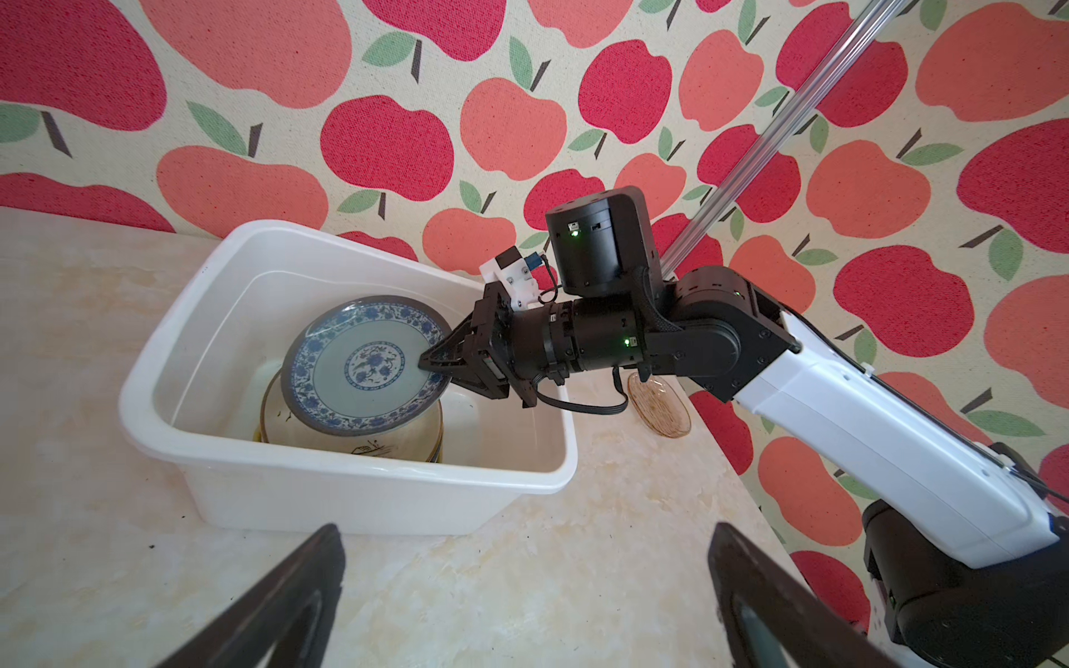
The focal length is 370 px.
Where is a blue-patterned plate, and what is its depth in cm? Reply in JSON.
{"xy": [358, 388], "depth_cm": 34.8}
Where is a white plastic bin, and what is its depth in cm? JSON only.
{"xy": [280, 272], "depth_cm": 38.5}
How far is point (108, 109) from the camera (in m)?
0.406
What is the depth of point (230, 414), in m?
0.372
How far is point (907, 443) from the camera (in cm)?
23.5
